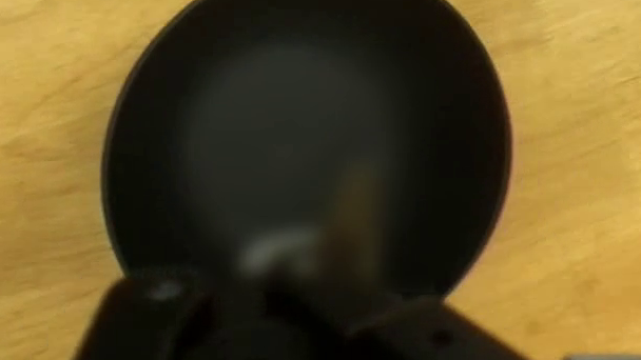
Input: So which is further, the point at x=162, y=235 or the point at x=315, y=350?
Output: point at x=162, y=235
Input: Find the distance between the point at x=74, y=172 and the camera. (in metres)
Output: 0.396
Input: Tell me how far into the scene the point at x=444, y=164 sits, measured from the camera. (in metres)
Output: 0.367
Input: What distance is the point at x=377, y=39 from the camera at in metres?
Output: 0.360
Input: Please tell me the depth of the point at x=76, y=220 as seen from the camera. (in metres)
Output: 0.401
